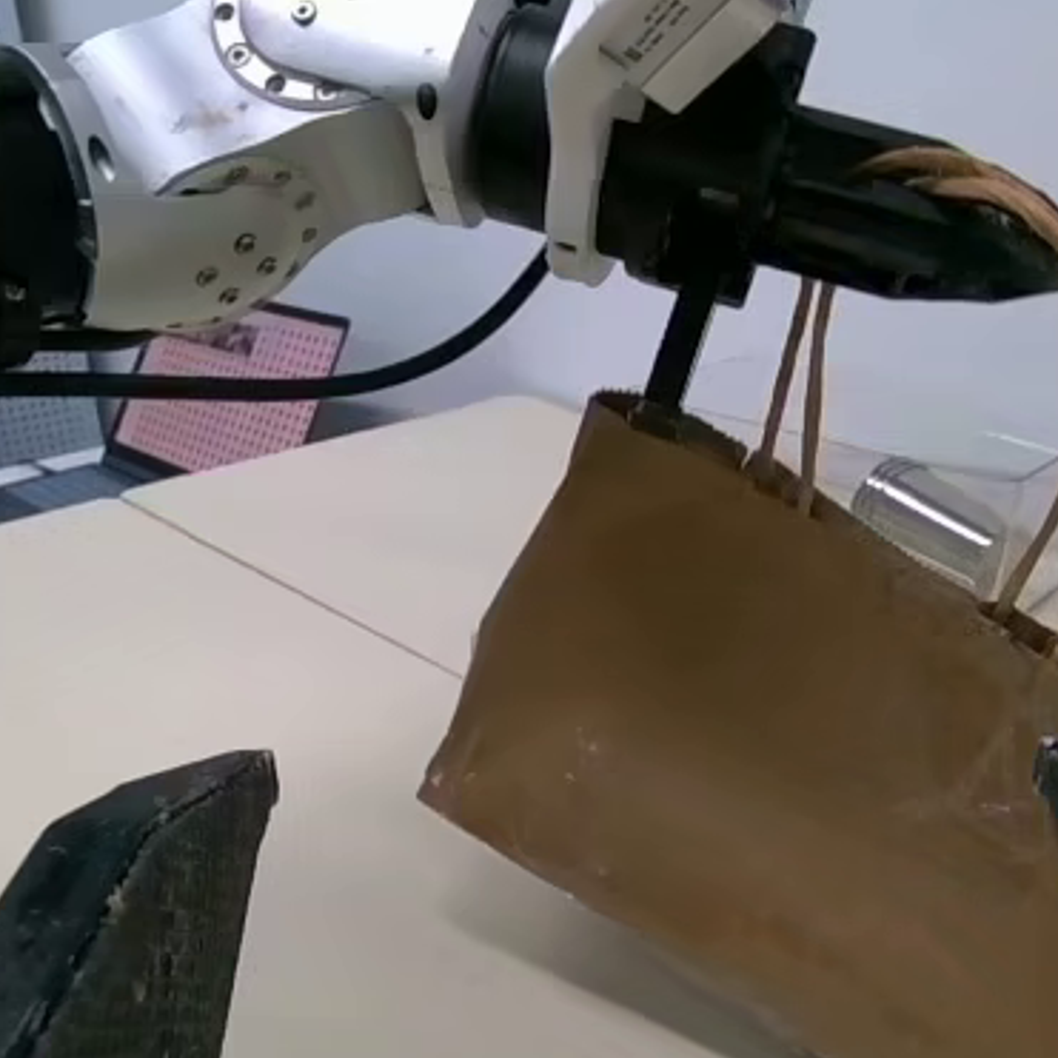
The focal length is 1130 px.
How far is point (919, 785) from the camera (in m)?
0.292
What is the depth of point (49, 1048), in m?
0.061
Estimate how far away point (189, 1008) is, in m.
0.080
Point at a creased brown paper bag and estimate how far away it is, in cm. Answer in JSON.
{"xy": [868, 811], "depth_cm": 29.9}
